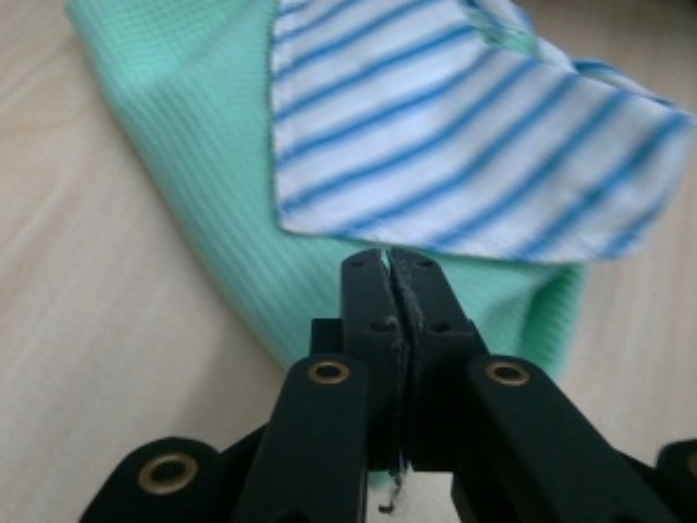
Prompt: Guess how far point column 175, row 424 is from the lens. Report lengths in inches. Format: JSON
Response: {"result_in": 5.0}

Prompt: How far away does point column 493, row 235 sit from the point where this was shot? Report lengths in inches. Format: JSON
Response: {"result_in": 6.0}

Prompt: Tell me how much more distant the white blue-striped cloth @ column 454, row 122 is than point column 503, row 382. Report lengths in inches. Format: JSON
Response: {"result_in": 3.9}

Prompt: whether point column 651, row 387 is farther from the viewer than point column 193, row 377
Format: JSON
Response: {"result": true}

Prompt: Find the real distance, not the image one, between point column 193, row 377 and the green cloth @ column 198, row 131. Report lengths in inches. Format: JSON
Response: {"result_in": 2.8}

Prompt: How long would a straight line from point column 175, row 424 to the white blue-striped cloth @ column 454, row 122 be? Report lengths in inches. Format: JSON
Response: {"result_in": 4.9}

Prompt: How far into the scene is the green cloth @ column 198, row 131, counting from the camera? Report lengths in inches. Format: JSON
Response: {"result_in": 5.9}

